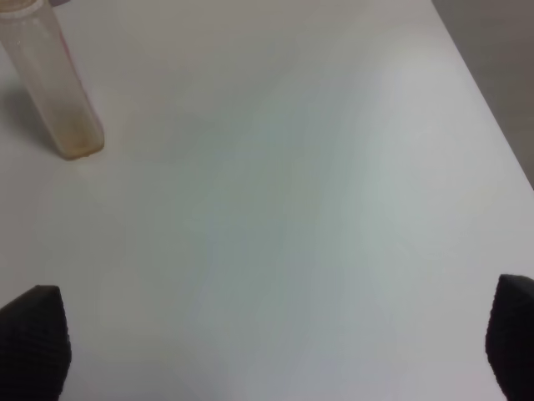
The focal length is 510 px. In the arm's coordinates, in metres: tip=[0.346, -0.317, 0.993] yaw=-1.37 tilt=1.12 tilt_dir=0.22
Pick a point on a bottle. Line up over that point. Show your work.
Bottle: pixel (32, 39)
Going straight down, the gripper lands: below the picture
Error right in the picture ≈ -0.164 m
Error up in the picture ≈ 0.270 m
Picture right, in the arm's axes = (cos(yaw), sin(yaw)) = (cos(-1.37), sin(-1.37)) = (0.199, -0.980)
Picture up, in the arm's axes = (-sin(yaw), cos(yaw)) = (0.980, 0.199)
Move = error right × picture right + error up × picture up = -0.164 × (0.199, -0.980) + 0.270 × (0.980, 0.199) = (0.232, 0.214) m
Goal = tip + move = (0.346, -0.317) + (0.232, 0.214) = (0.578, -0.103) m
Length of the move = √(0.232² + 0.214²) = 0.316 m
Lined up before the move (within 0.02 m)? 0.316 ≥ 0.02, so no
